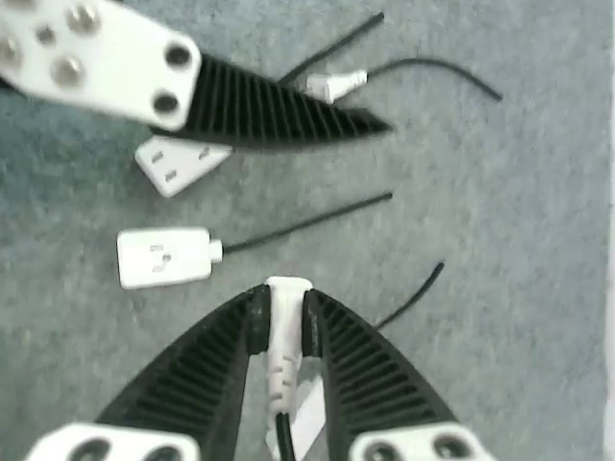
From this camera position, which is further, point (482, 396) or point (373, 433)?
point (482, 396)

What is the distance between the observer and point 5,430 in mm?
239

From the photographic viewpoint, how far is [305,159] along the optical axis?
11.00 inches

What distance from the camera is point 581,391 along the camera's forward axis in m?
0.404

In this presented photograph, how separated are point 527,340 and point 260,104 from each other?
350 millimetres

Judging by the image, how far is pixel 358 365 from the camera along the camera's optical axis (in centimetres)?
9.7

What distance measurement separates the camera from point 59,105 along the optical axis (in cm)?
23.1

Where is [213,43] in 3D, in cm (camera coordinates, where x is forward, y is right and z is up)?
(25.4, -6.0, 11.0)

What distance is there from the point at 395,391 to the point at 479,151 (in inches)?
11.02

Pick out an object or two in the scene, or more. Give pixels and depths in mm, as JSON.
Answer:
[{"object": "white plug", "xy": [284, 331], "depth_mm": 126}]

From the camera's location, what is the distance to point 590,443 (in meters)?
0.419

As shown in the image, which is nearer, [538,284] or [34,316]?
[34,316]

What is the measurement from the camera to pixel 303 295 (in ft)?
0.434

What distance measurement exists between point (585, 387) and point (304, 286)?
1.288 ft

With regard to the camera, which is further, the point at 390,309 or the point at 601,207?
the point at 601,207

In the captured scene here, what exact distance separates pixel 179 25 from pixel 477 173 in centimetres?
22.9

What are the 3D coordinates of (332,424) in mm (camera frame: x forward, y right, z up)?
(88, 3, -39)

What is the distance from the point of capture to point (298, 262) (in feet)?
0.934
